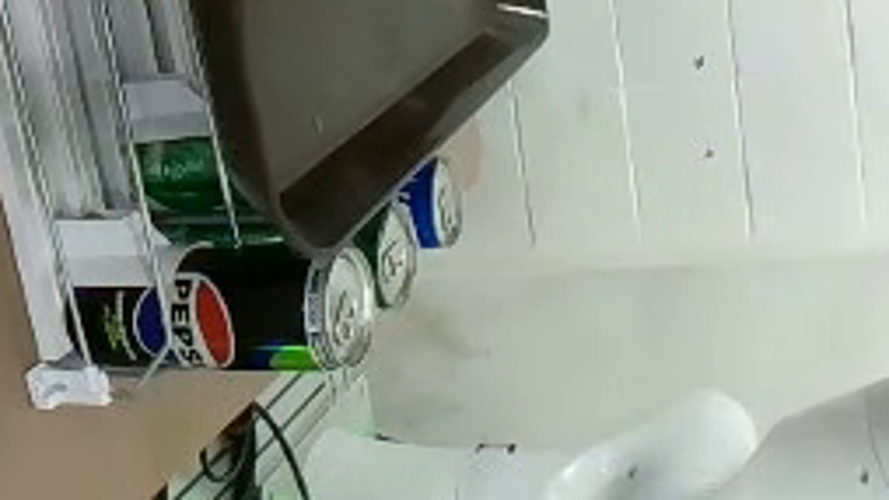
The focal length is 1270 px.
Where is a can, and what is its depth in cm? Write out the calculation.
Location: (232, 309)
Opposite edges: (75, 307), (372, 307)
Size in the image = 372 - 75 = 297 px
True size ~ 13.6 cm
Distance from the camera = focal length * true size / size in the image = 1270 * 13.6 / 297 = 58.2 cm
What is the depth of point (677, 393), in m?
2.050
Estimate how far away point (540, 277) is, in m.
2.137
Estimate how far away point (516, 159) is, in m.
2.124
